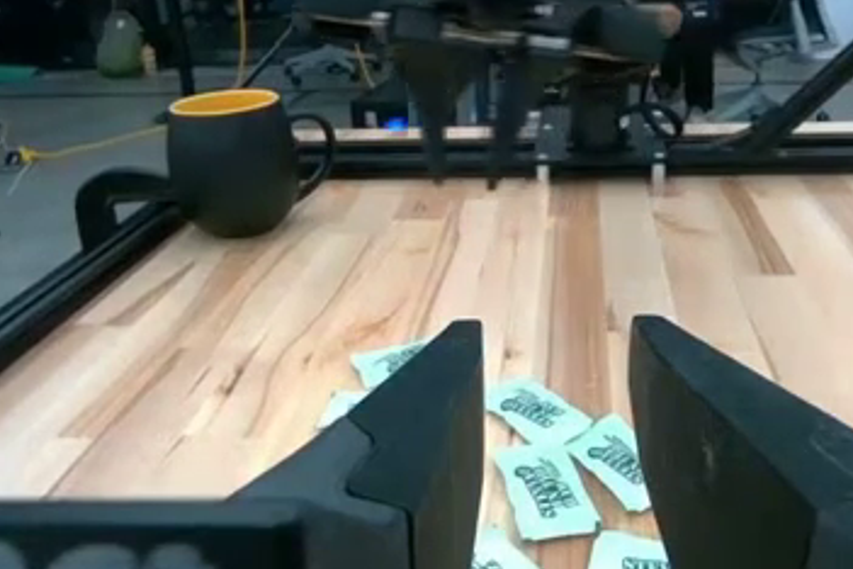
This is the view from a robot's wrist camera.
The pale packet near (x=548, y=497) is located 0.26 meters from the end effector's fingertips.
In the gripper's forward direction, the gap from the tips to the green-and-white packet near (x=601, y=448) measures 0.22 meters.
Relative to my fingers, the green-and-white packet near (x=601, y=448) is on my right.
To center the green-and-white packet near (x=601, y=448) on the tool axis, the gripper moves 0.04 meters right and 0.18 meters down.
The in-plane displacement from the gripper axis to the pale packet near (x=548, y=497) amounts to 0.01 meters right and 0.18 meters down.
